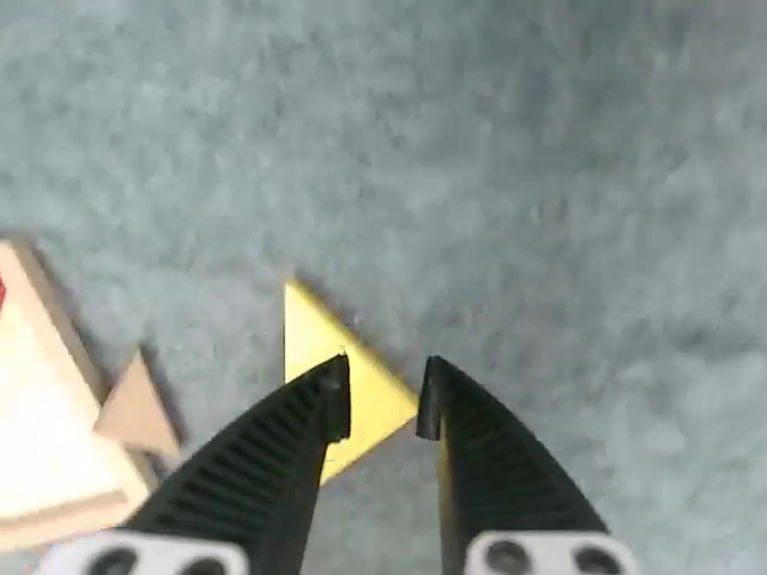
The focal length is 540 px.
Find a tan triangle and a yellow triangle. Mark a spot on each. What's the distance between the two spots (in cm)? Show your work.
Tan triangle: pixel (134, 418), depth: about 20.2 cm
Yellow triangle: pixel (385, 404), depth: about 19.4 cm
Gap in the image plane: about 9.3 cm
Depth gap = 20.2 - 19.4 = 0.8 cm
Distance = sqrt(gap in the image plane^2 + depth gap^2) = sqrt(9.3^2 + 0.8^2) = 9.3 cm
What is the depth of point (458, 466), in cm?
9.5
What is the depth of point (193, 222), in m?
0.184
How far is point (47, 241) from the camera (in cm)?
18.7
